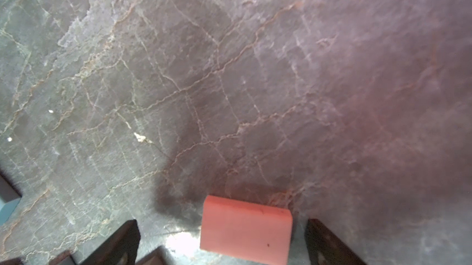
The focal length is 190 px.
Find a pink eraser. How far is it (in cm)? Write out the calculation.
Pixel: (245, 230)
Edge pixels: (201, 223), (290, 239)
Span in pixels = sqrt((290 - 201)^2 + (239 - 223)^2) = 90 px
Actual span: about 4.4 cm
Distance = focal length * actual span / span in pixels = 190 * 4.4 / 90 = 9.3 cm
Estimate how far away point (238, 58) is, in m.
0.10
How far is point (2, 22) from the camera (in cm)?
11.8
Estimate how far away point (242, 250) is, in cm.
9.5
